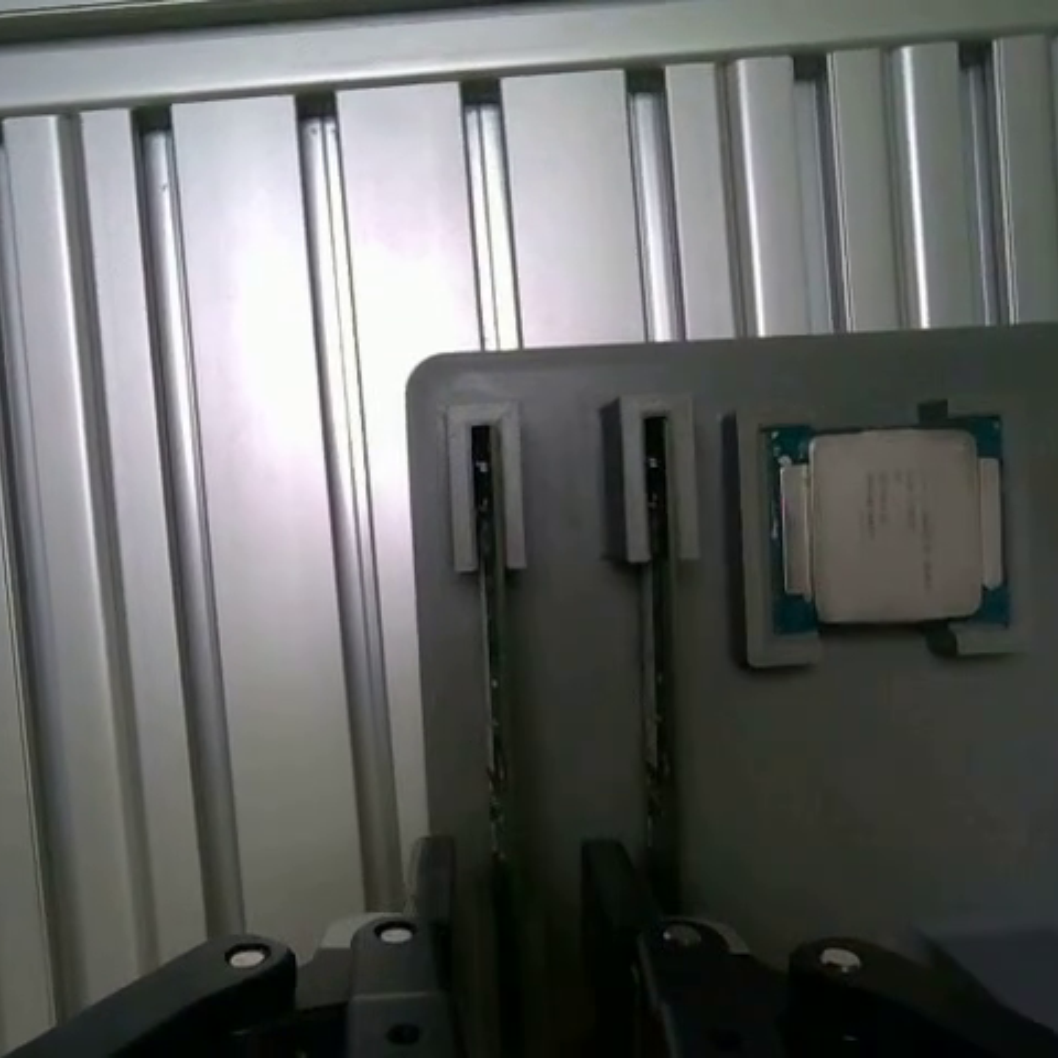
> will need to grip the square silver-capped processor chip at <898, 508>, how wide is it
~3.7 centimetres.
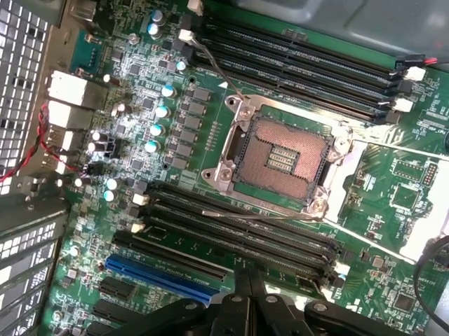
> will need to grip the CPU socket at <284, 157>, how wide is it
~8.6 centimetres.
